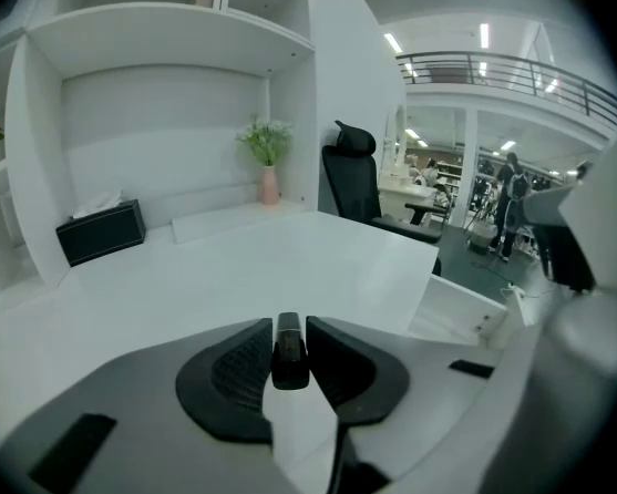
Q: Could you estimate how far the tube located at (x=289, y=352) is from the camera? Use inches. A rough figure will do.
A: 4 in
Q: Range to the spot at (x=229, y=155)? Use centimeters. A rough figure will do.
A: 48 cm
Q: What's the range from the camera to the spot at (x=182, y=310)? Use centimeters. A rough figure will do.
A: 15 cm
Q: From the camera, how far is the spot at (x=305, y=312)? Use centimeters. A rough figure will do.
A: 17 cm
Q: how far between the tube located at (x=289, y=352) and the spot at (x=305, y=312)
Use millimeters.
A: 75 mm
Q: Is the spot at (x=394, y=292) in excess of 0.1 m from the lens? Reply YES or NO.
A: YES
